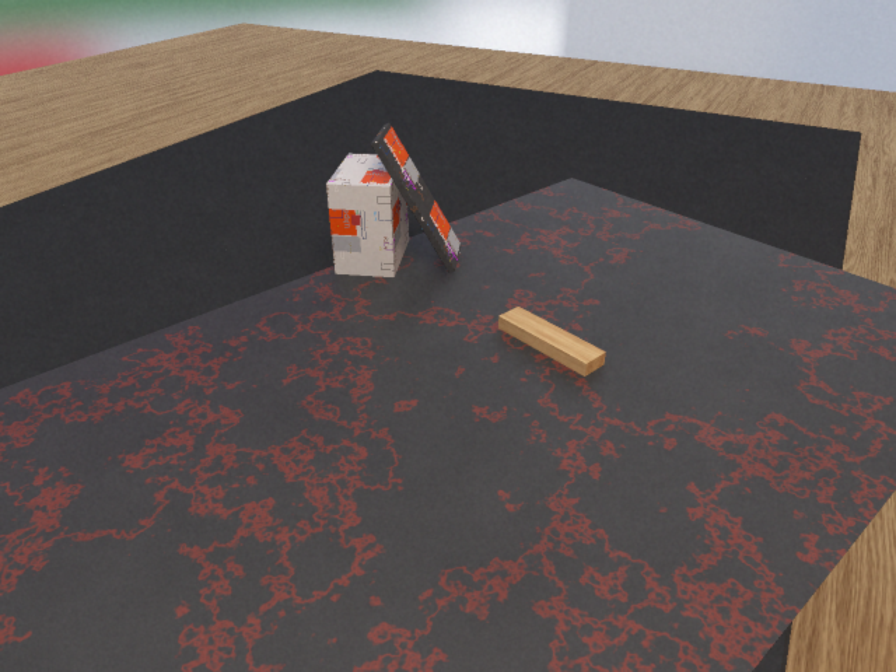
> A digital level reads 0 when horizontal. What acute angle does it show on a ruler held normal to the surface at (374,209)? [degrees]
0°
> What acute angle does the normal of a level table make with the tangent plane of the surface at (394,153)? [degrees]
29°
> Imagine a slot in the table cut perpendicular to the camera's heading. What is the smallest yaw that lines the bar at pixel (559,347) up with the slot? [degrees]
48°
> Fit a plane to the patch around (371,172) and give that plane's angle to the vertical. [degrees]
90°
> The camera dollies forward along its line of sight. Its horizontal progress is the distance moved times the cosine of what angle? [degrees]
33°
